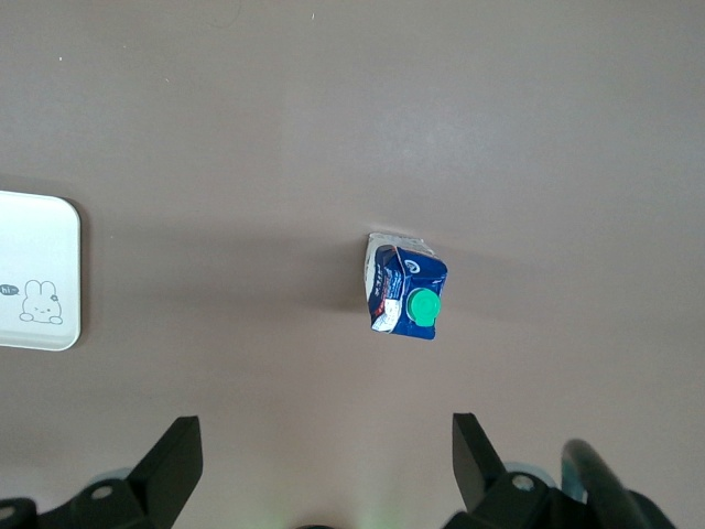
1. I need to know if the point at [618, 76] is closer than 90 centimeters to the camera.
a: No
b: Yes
b
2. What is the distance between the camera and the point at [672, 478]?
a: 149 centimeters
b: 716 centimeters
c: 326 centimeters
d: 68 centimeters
d
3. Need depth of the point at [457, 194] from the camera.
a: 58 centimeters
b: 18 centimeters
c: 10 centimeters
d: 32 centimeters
a
